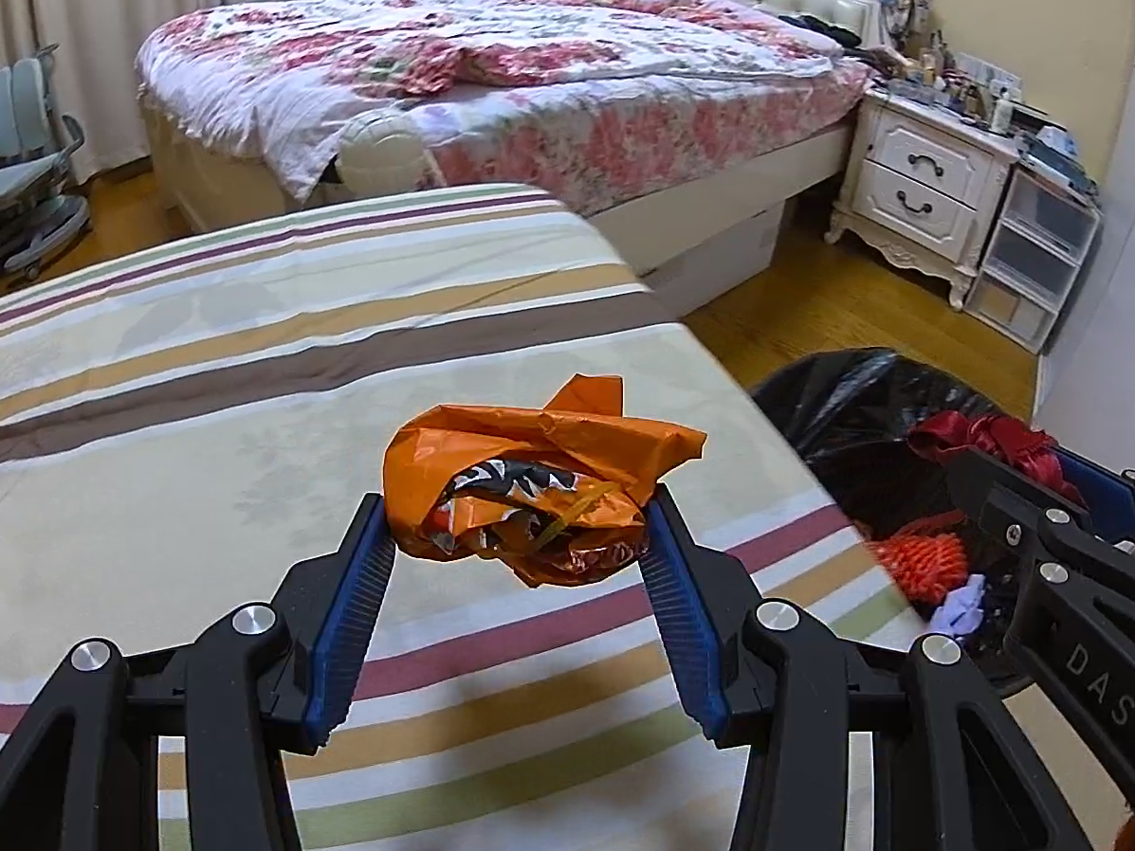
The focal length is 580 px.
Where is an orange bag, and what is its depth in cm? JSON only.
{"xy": [550, 488], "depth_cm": 10.3}
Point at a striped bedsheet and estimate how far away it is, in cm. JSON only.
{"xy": [118, 450], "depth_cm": 20.4}
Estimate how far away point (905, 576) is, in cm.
30.8
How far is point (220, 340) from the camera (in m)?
0.263
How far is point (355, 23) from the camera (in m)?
1.191
